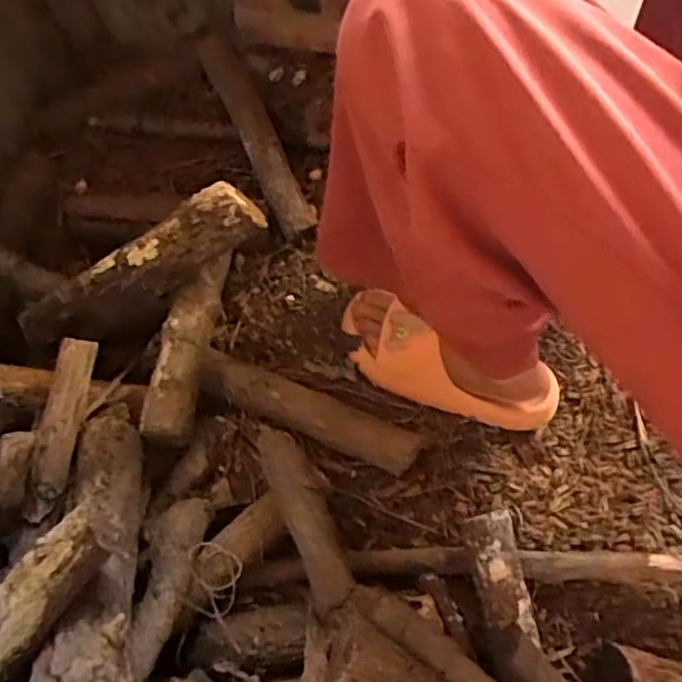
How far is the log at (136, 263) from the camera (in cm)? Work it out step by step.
Endpoints: (34, 344), (250, 200)
Real size ≈ 26.8 cm
Apparent size = √((250 − 34)² + (344 − 200)²) = 260 px
Focal length ≈ 660 px
Distance from the camera = focal length × real size / apparent size = 660 × 26.8 / 260 = 68.0 cm
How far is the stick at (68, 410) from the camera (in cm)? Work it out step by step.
Endpoints: (83, 341), (41, 500)
Real size ≈ 15.3 cm
Apparent size = √((83 − 41)² + (500 − 341)²) = 164 px
Distance from the camera = focal length × real size / apparent size = 660 × 15.3 / 164 = 61.6 cm
